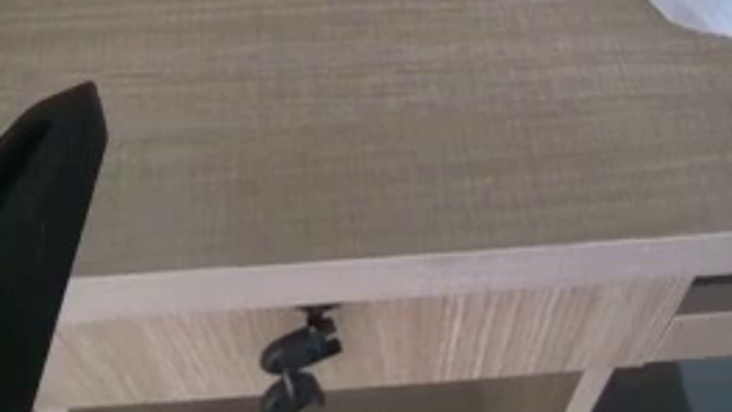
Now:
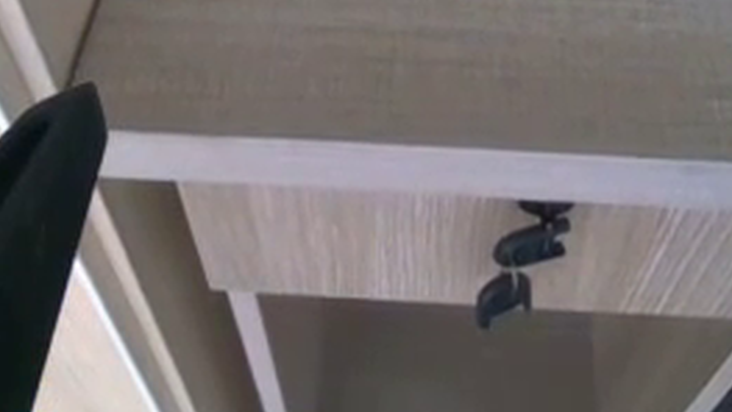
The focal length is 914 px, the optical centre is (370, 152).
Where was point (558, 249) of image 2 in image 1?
[333, 346]
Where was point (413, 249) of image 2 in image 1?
[196, 351]
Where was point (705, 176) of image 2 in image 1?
[459, 264]
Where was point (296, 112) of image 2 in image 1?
hidden
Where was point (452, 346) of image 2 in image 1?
hidden
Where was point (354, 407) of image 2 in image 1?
out of view
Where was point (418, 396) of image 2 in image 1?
out of view
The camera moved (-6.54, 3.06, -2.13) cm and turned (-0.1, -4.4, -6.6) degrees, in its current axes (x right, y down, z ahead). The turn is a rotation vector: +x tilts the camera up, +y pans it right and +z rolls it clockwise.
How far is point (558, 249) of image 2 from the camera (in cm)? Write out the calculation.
Match in image 1: (333, 346)
Lens distortion: small
Corrected for the turn = (333, 346) rotated by (0.1, 4.4, 6.6) degrees = (381, 343)
Parallax in x = 381 - 558 = -177 px
Pixels from centre = 381 - 370 = 11 px
Depth = (focal length * move right - pixels from centre * move ahead) / parallax = (914 * (-6.54) - 11 * (-2.13)) / (-177) = (-5977.56 - (-23.43)) / (-177) = -5954.13 / (-177) = 33.6 cm
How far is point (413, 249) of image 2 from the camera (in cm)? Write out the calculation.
Match in image 1: (196, 351)
Lens distortion: small
Corrected for the turn = (196, 351) rotated by (0.1, 4.4, 6.6) degrees = (246, 330)
Parallax in x = 246 - 413 = -167 px
Pixels from centre = 246 - 370 = -124 px
Depth = (focal length * move right - pixels from centre * move ahead) / parallax = (914 * (-6.54) - (-124) * (-2.13)) / (-167) = (-5977.56 - 264.12) / (-167) = -6241.68 / (-167) = 37.4 cm
